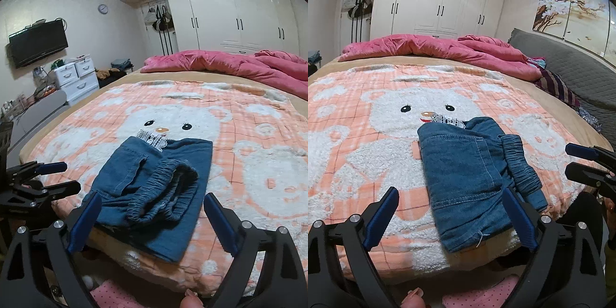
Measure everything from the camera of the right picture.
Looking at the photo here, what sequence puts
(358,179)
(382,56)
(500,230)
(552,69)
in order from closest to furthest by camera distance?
(500,230) < (358,179) < (382,56) < (552,69)

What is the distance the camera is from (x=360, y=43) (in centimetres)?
68.5

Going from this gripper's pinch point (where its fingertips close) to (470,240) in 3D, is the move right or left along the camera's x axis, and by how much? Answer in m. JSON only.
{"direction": "right", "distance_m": 0.022}

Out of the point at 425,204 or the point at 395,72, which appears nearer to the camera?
the point at 425,204

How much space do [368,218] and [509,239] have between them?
0.652 ft

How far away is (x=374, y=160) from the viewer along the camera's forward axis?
20.3cm

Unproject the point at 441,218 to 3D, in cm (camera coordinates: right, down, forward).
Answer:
(-2.3, 7.4, 15.4)

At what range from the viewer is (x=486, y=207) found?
15.6cm

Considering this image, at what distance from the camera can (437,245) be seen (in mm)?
157

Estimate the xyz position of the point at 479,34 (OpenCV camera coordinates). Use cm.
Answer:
(41.8, -236.9, 216.1)

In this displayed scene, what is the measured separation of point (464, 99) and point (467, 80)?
182 millimetres

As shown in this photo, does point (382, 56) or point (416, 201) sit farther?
point (382, 56)

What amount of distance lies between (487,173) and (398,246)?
0.148 m

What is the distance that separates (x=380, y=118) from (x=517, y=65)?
3.715 ft

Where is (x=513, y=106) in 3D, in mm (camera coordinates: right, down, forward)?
(189, -168, 484)

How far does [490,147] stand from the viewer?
0.706 feet

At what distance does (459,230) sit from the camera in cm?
14.0

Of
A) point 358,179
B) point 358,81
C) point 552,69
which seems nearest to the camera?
point 358,179

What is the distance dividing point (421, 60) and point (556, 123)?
0.808 m

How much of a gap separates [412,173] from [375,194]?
64 millimetres

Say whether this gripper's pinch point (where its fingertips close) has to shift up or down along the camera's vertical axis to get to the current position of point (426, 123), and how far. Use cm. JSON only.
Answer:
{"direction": "up", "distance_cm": 8.2}

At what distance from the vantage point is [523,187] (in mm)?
173

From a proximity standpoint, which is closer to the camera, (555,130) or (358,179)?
(358,179)

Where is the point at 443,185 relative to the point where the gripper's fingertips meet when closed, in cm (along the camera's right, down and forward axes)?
(-1.0, 0.5, 3.8)

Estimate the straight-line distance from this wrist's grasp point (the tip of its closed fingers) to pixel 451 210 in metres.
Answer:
0.039

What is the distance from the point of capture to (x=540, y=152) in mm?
320

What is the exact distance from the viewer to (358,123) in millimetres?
252
